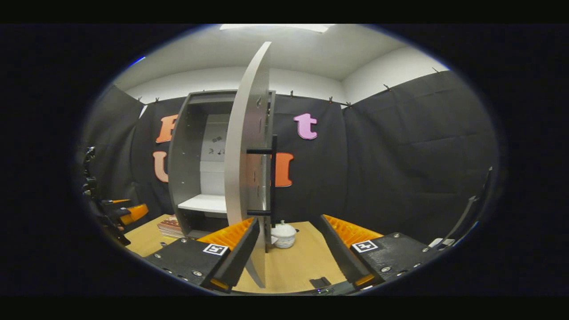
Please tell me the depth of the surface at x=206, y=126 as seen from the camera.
0.341 meters
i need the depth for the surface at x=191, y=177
0.283 meters
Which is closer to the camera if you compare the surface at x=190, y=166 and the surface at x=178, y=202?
the surface at x=178, y=202
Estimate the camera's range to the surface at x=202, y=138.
0.334 meters
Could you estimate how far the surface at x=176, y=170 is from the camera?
0.213 meters
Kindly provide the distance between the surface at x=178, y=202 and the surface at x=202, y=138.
0.205 meters
